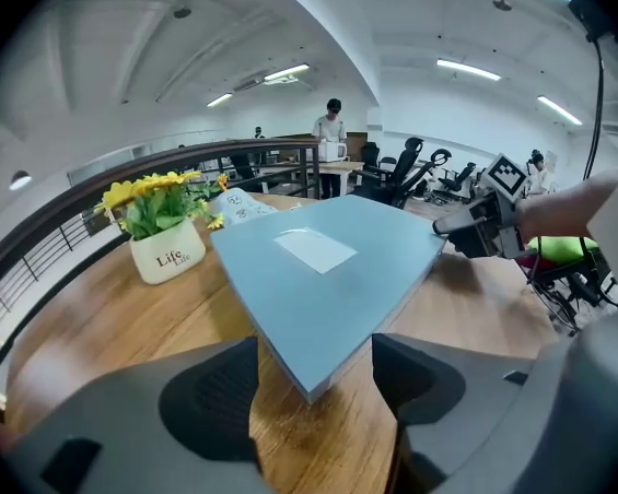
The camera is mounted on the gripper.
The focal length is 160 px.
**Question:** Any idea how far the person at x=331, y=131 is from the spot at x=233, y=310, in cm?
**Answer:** ~273.6 cm

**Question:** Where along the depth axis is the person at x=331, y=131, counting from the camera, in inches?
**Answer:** ~86.4 in

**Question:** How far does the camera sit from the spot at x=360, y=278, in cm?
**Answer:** ~14.1 cm

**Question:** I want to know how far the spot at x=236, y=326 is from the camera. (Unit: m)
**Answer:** ~0.165 m

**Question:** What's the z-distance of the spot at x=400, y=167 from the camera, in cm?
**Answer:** ~151.1 cm

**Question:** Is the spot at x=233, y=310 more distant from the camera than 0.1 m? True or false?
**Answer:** True

